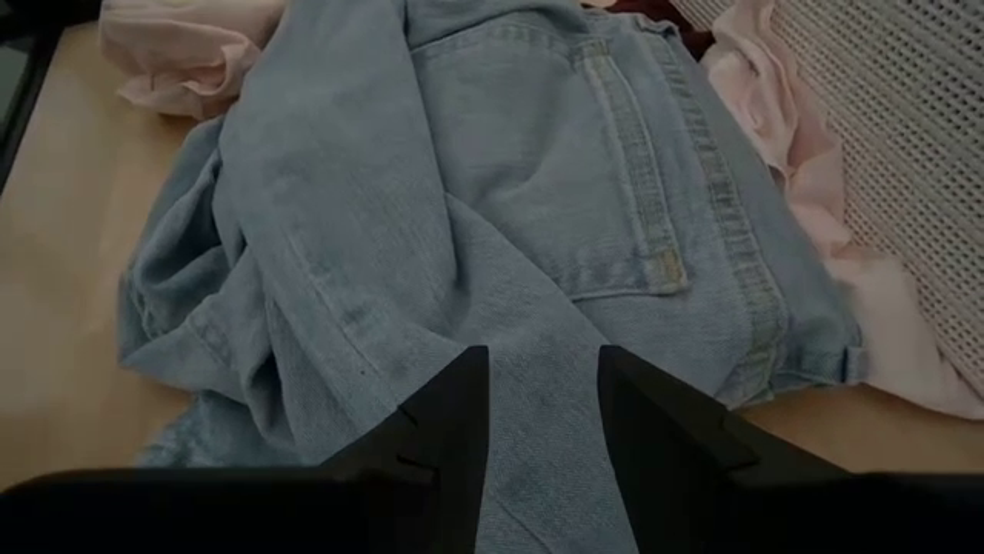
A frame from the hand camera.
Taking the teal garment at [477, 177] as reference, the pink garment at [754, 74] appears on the right side in the photo.
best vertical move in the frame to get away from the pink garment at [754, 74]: down
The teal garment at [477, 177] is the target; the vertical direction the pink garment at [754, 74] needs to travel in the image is down.
